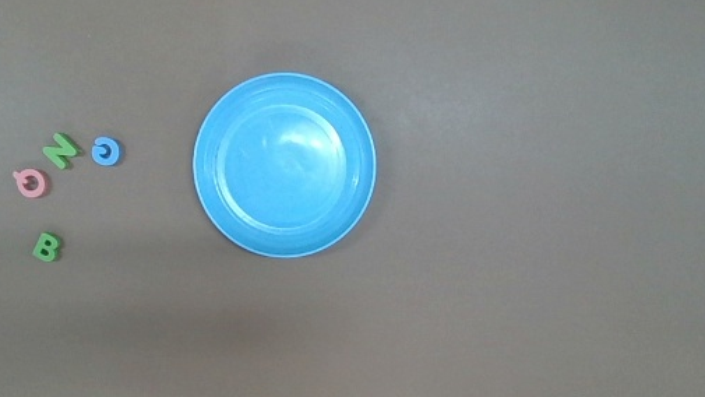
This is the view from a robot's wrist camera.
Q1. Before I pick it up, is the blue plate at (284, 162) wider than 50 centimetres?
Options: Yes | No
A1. No

